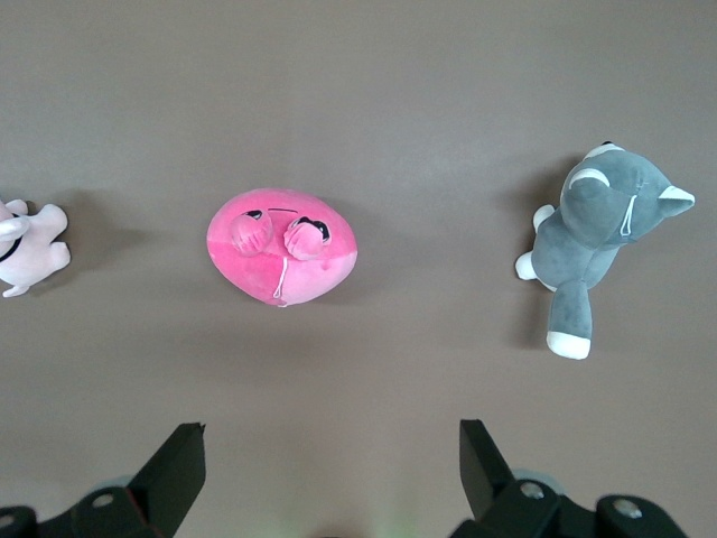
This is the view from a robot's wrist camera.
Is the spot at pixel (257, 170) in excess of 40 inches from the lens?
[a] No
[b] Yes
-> a
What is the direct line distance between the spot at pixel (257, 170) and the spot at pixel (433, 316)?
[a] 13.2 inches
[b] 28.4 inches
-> a
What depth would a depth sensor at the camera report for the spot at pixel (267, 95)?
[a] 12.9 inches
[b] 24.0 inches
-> b
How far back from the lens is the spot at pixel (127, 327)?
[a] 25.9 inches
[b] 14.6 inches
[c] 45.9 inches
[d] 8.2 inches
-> a
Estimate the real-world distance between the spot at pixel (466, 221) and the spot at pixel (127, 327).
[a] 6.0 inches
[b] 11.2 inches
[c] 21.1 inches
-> c
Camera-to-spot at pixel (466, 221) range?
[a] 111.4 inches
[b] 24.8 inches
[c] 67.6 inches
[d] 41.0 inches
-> b
